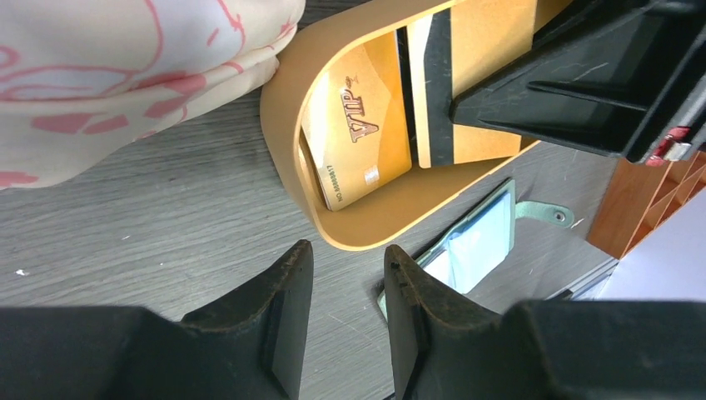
[request] Along the tool's pointing axis, how far past the tip is the gold card at (354,122)? In cm, please. Reply in plain English.
[reply] Roughly 5.6 cm.
[request] Determine whether the gripper is lined up with the gold card at (354,122) to a tolerance of 0.8 cm. Yes or no?
[reply] no
